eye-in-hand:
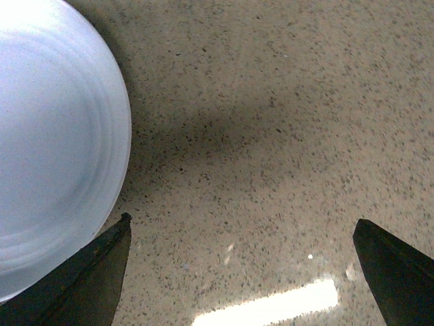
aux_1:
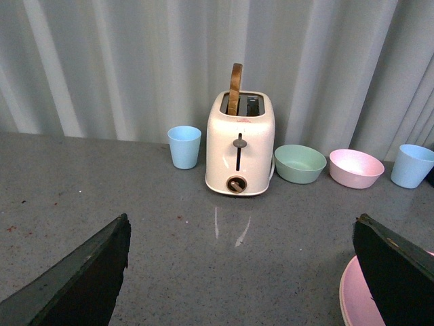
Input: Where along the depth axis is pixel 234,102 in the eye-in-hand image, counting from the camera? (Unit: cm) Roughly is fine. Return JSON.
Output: {"result_cm": 21}
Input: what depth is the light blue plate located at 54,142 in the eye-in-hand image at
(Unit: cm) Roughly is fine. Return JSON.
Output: {"result_cm": 19}
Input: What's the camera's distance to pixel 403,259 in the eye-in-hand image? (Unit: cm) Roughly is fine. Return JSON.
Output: {"result_cm": 8}
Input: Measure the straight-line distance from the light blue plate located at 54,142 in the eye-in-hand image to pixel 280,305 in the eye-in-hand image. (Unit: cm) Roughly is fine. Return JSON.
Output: {"result_cm": 20}
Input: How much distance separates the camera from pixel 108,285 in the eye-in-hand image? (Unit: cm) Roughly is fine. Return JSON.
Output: {"result_cm": 8}
